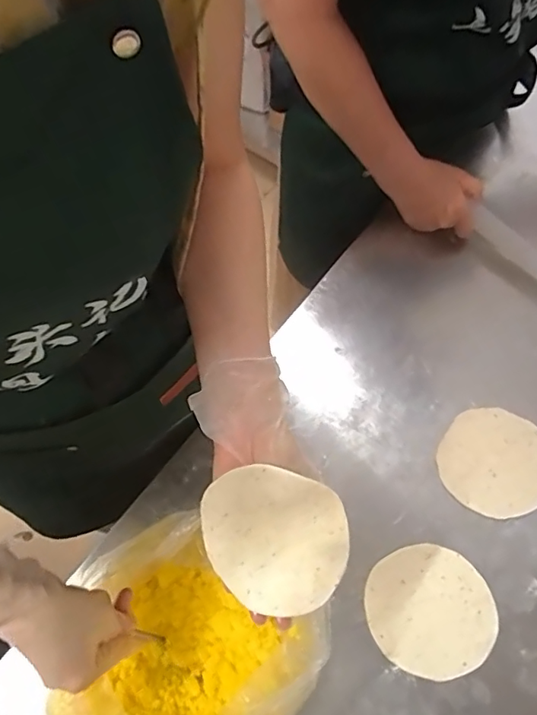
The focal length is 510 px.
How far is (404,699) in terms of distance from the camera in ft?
1.508

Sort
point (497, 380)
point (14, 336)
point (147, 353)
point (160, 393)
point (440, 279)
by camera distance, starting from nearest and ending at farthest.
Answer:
point (14, 336), point (147, 353), point (160, 393), point (497, 380), point (440, 279)

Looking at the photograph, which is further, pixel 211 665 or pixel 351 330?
pixel 351 330

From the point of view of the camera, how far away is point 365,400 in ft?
1.948

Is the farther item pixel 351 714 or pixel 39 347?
pixel 351 714

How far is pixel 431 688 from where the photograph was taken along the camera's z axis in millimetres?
462

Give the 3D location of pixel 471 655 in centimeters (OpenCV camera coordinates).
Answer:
(19.6, 28.8, 46.6)

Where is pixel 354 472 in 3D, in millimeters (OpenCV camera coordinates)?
(96, 130, 559)

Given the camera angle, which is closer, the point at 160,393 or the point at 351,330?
the point at 160,393

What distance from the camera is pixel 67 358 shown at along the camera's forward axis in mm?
359

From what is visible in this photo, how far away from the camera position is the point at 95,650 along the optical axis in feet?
1.267

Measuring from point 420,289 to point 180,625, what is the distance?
0.483 meters

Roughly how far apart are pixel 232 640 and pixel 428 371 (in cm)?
36.2

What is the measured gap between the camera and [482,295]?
654 millimetres

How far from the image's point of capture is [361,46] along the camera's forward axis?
56.1 cm

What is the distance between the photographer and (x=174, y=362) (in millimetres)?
485

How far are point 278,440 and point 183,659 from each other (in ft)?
0.776

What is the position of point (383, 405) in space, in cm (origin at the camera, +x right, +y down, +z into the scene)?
(13.5, 5.7, 59.0)

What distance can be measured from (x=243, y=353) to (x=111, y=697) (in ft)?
1.059

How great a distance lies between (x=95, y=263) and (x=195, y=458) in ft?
1.068

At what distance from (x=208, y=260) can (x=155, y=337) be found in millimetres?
88

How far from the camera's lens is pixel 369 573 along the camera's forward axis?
1.671ft

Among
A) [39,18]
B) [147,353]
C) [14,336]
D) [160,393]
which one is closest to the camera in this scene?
[39,18]
